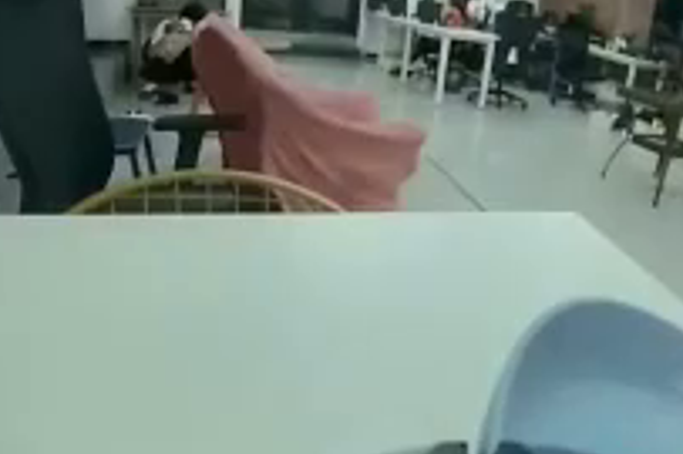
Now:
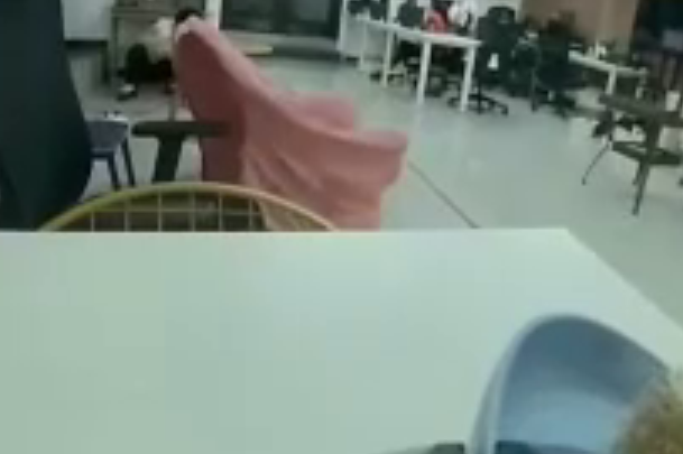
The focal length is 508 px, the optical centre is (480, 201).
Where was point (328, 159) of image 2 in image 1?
[346, 152]
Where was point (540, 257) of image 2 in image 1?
[553, 243]
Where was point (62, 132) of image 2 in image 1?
[85, 129]
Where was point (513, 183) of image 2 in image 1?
[532, 176]
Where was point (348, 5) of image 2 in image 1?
[367, 1]
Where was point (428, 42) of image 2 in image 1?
[447, 37]
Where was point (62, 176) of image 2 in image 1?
[85, 171]
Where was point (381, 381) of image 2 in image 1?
[388, 353]
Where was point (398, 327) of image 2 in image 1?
[406, 303]
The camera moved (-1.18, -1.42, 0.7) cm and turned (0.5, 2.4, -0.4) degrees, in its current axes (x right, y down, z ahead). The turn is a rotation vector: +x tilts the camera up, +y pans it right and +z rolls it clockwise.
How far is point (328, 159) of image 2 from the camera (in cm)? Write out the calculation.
Same point in image 1: (346, 152)
Lens distortion: small
With the camera's turn undone = (346, 152) rotated by (-0.5, -2.4, 0.4) degrees = (323, 155)
Shift in x = 323 - 328 = -5 px, too small to triangulate
Depth by eye ≈ 145.9 cm
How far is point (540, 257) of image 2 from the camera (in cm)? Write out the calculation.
Same point in image 1: (553, 243)
Lens distortion: small
With the camera's turn undone = (553, 243) rotated by (-0.5, -2.4, 0.4) degrees = (531, 248)
Shift in x = 531 - 540 = -9 px, too small to triangulate
Depth by eye ≈ 52.8 cm
